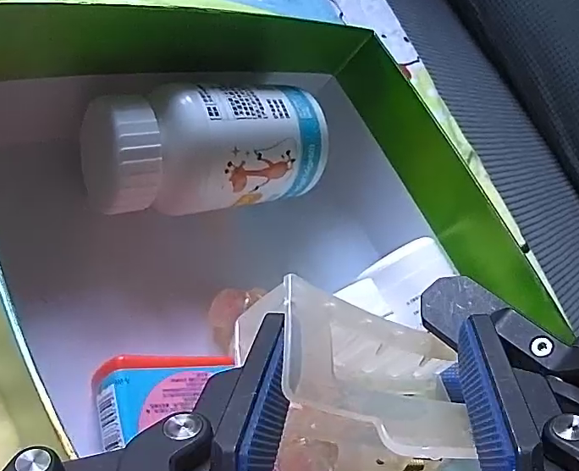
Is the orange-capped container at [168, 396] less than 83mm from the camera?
No.
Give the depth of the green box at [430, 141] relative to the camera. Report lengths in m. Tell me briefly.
The green box at [430, 141] has a depth from the camera of 0.238m.
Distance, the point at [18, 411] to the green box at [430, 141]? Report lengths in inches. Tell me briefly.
Going straight from the point at [18, 411] to the green box at [430, 141] covers 8.1in.
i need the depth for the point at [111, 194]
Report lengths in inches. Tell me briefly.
Measured from the camera, the point at [111, 194] is 6.8in away.
